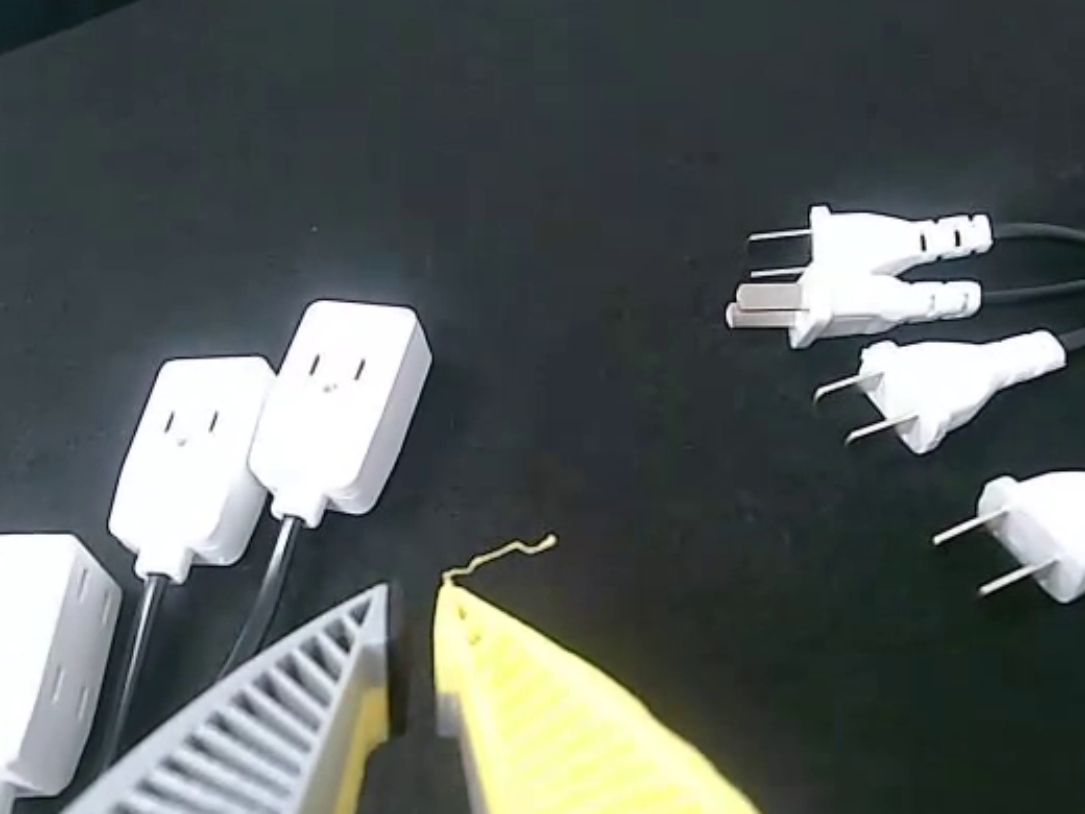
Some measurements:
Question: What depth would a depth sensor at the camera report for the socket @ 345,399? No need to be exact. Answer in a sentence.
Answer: It's roughly 9 inches from the lens.

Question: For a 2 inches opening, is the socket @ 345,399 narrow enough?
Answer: yes

